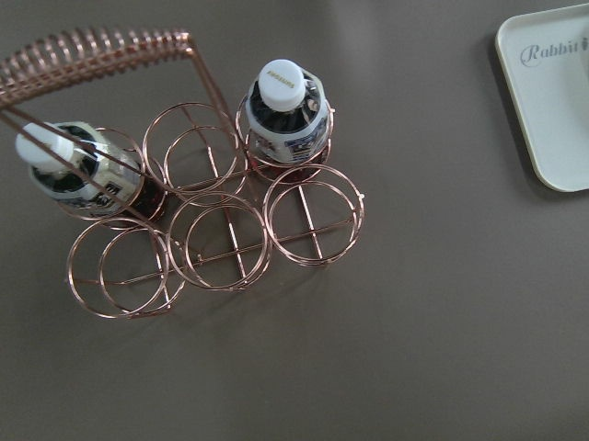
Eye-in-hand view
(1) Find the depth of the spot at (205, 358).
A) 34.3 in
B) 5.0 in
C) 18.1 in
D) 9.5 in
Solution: C) 18.1 in
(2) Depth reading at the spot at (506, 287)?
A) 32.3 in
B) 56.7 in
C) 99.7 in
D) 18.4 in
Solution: D) 18.4 in
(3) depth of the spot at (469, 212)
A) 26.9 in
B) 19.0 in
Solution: B) 19.0 in
